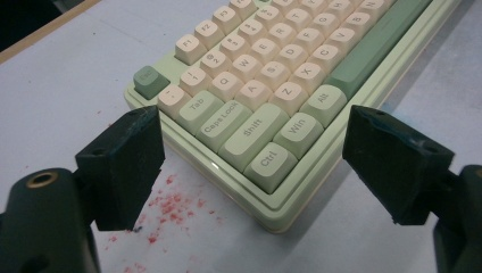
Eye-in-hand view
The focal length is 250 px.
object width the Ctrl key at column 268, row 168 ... 0.8 in
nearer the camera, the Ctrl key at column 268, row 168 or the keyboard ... the Ctrl key
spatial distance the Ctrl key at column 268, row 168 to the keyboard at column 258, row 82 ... 2.2 in
